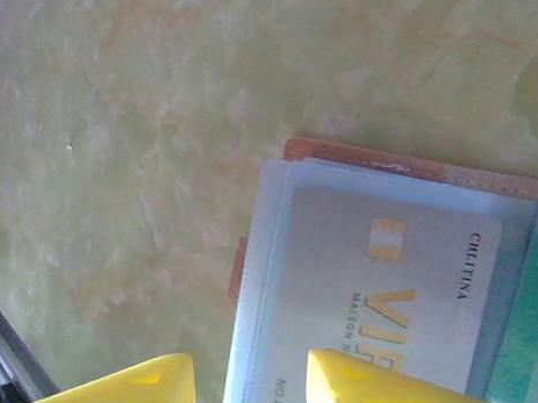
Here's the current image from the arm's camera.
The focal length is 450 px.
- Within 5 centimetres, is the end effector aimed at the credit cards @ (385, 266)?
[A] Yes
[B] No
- [A]
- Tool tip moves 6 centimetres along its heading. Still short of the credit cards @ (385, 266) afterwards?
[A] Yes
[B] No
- [B]
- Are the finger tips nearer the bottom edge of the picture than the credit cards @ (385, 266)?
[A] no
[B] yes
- [B]
